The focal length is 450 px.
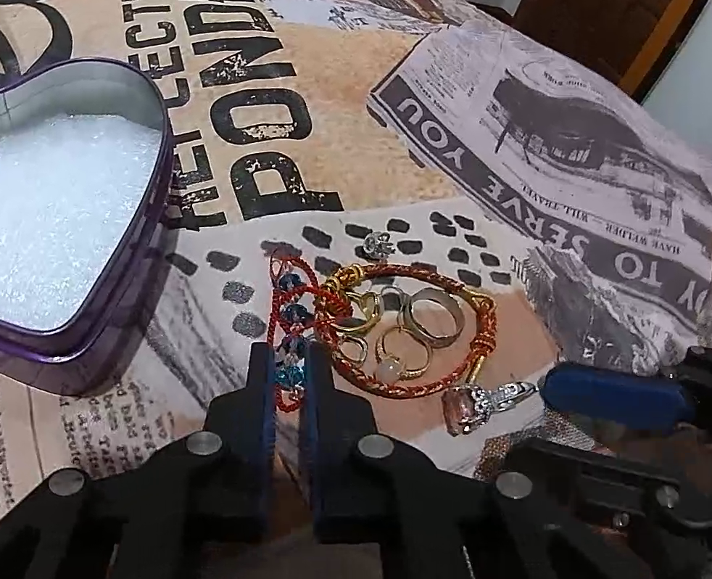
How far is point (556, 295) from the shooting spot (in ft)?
0.63

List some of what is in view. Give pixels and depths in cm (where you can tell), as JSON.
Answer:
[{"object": "beaded bracelet", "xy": [291, 317]}, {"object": "heart tin", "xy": [16, 244], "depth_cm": 8.7}, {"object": "bed", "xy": [545, 143], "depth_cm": 24.9}]

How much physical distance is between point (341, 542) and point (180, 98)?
163 millimetres

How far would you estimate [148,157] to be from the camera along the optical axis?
108mm

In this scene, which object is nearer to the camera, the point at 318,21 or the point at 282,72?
the point at 282,72

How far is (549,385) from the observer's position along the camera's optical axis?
15.0cm

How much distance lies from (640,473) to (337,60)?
0.21 metres

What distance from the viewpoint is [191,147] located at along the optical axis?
151mm

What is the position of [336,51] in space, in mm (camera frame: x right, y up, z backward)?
(-7, 116, -197)

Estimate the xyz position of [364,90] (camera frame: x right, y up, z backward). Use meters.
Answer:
(0.006, 0.093, -0.195)

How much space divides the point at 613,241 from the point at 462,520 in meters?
0.19

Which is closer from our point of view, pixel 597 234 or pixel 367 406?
pixel 367 406

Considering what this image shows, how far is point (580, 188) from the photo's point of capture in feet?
0.74

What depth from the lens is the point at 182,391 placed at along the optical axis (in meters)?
0.11

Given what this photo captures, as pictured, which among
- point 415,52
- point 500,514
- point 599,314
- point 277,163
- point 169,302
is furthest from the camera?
point 415,52

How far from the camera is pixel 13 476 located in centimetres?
7.7

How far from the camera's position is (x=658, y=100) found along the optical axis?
90.7cm

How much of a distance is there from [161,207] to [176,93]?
75 mm
